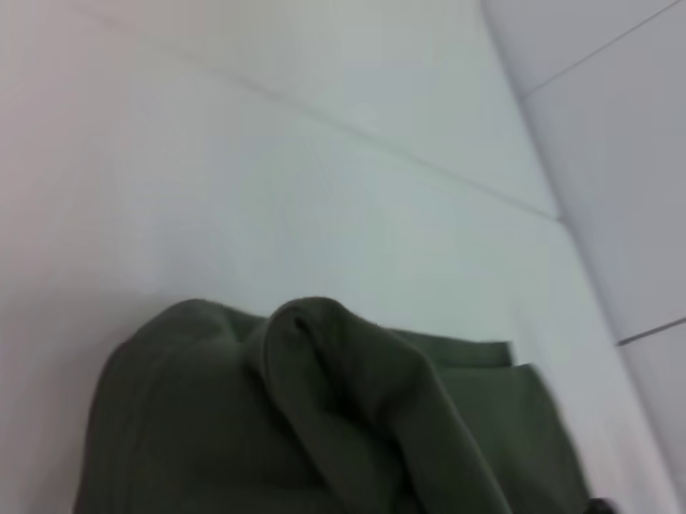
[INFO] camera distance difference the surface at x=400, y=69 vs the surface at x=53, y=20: 338 mm
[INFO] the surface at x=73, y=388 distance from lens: 250 mm
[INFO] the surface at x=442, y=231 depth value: 575 mm
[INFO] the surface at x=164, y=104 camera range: 361 mm
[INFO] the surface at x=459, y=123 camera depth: 732 mm
